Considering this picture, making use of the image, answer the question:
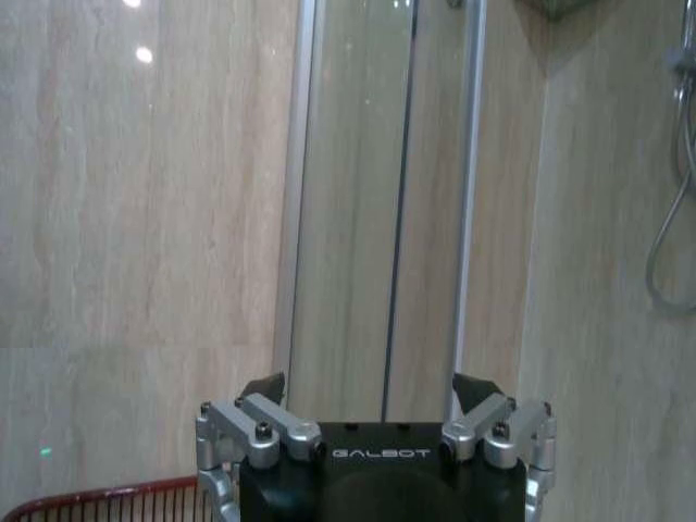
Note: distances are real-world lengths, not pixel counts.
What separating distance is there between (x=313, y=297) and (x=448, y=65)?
1.580 feet

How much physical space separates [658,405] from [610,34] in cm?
76.1

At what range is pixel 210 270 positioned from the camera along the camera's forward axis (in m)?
0.714

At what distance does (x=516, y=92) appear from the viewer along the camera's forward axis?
1.103 metres

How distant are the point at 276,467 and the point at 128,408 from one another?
68.1cm

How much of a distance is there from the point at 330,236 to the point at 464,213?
1.464 feet

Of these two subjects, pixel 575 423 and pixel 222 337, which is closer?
pixel 222 337

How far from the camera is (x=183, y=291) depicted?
27.29 inches

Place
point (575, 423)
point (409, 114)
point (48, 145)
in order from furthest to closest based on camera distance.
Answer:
point (575, 423) > point (48, 145) > point (409, 114)

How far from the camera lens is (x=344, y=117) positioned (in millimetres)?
814

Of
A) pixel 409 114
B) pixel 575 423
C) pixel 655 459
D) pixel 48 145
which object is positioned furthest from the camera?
pixel 575 423

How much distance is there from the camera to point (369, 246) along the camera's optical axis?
0.870 metres

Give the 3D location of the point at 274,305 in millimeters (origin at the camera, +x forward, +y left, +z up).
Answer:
(773, 172, -67)

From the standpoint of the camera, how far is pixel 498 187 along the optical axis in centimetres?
108.5

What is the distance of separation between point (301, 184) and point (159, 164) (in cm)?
27.2

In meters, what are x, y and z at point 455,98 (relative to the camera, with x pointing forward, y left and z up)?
(0.416, -0.119, 0.145)

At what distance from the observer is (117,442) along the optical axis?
657mm

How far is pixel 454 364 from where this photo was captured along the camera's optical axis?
0.396m

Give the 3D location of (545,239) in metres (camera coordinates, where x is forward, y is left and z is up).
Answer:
(1.110, -0.600, 0.057)

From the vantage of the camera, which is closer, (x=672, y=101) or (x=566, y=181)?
(x=672, y=101)

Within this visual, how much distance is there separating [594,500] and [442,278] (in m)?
0.864

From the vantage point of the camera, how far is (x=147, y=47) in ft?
2.104
